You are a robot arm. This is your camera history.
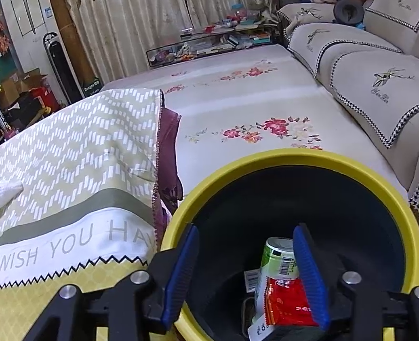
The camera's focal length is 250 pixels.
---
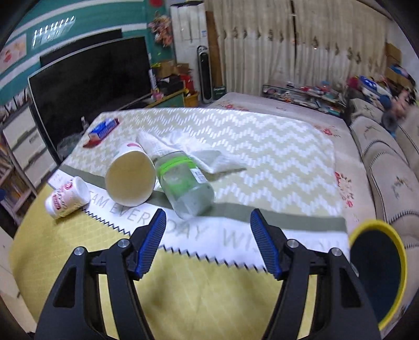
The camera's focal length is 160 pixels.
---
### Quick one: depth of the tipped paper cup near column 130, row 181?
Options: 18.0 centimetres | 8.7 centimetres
18.0 centimetres

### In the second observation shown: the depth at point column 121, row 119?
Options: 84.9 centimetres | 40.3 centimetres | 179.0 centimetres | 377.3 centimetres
40.3 centimetres

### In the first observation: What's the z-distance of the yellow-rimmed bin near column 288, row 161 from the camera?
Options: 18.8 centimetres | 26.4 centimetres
26.4 centimetres

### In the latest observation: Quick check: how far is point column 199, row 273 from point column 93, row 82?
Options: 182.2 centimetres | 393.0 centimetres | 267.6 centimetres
182.2 centimetres

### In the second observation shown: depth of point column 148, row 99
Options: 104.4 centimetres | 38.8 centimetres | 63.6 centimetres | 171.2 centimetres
171.2 centimetres

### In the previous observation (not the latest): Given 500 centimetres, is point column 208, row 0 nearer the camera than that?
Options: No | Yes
Yes

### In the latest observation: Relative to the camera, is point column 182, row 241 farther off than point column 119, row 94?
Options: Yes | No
No

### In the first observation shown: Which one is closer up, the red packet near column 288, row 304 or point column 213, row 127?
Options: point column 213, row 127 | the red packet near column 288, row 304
the red packet near column 288, row 304

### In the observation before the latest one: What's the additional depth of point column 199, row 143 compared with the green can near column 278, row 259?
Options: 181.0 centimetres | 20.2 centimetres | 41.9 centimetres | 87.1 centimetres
87.1 centimetres

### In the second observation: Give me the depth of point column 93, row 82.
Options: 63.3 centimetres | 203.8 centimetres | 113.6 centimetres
113.6 centimetres

